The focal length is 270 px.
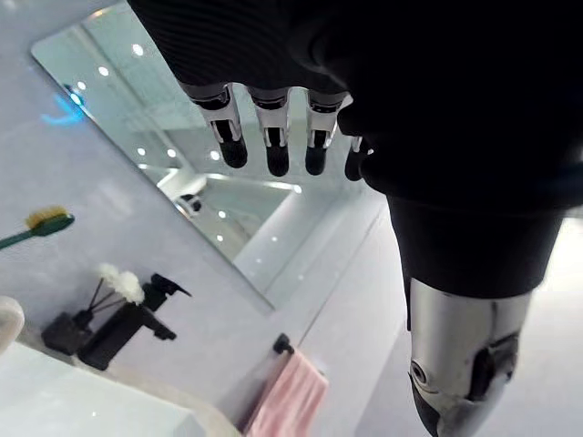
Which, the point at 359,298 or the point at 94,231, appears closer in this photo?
the point at 94,231

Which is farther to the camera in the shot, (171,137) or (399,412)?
(399,412)

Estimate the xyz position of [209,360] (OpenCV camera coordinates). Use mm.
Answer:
(-216, 323, 656)

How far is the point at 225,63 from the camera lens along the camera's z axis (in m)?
0.074

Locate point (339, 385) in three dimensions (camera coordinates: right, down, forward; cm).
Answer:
(17.5, 69.3, 118.9)

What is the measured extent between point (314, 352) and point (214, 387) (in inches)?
16.48

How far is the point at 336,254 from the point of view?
39.70 inches

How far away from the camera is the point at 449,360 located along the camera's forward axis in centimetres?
7.7

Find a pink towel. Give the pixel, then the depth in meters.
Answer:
(287,398), 0.844 meters

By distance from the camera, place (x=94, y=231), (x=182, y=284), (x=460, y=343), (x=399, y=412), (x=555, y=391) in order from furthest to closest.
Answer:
(x=399, y=412) > (x=555, y=391) > (x=182, y=284) > (x=94, y=231) > (x=460, y=343)

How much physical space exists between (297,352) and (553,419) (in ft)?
3.670

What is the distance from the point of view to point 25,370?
32.0cm

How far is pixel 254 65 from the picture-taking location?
73mm

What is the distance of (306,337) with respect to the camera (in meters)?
0.939

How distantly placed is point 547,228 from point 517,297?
1.8 cm

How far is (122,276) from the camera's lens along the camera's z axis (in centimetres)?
43.8

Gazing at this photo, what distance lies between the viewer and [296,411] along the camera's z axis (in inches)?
33.15

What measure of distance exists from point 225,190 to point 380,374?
4.893 feet

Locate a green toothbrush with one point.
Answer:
[36, 225]
